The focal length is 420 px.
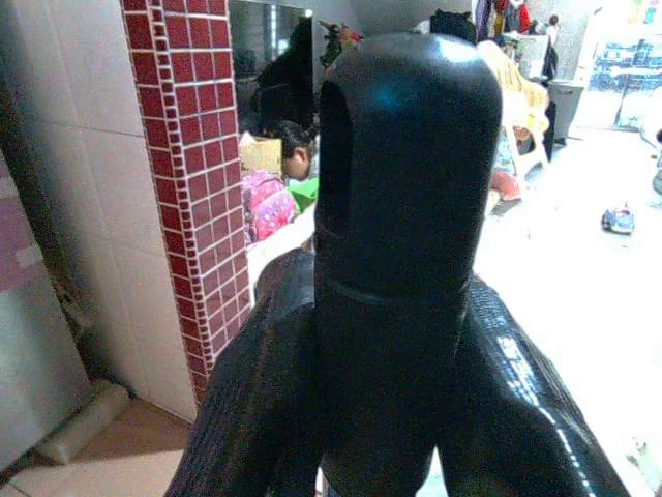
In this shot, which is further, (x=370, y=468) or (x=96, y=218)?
(x=96, y=218)

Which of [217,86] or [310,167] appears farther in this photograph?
[310,167]

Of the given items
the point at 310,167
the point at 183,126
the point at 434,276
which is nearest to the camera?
the point at 434,276

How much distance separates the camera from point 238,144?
33.22 inches

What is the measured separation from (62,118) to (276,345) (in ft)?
3.142

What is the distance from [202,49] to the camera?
704 millimetres

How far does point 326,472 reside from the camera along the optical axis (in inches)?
3.03

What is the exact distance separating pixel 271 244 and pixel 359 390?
1064 millimetres

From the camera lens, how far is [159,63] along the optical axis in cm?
64.4

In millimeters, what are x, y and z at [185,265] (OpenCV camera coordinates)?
(-278, 46, 805)

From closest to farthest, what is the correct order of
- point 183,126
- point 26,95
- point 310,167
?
point 183,126 → point 26,95 → point 310,167

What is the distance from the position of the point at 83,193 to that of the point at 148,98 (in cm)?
33.7

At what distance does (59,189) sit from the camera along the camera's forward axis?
0.927 meters

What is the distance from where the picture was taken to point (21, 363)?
87.2 centimetres

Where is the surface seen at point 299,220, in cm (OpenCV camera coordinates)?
(-9.2, -6.3, 123.5)

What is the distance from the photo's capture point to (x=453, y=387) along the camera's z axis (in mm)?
68

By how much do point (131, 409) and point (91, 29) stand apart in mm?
917

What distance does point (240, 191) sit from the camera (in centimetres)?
88.3

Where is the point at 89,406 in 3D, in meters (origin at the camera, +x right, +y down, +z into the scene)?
(-0.599, 0.410, 1.040)

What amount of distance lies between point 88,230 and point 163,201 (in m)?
0.300

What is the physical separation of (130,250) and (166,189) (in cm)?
22.3

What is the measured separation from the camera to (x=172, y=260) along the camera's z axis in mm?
821

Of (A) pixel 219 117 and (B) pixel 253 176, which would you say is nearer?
(A) pixel 219 117
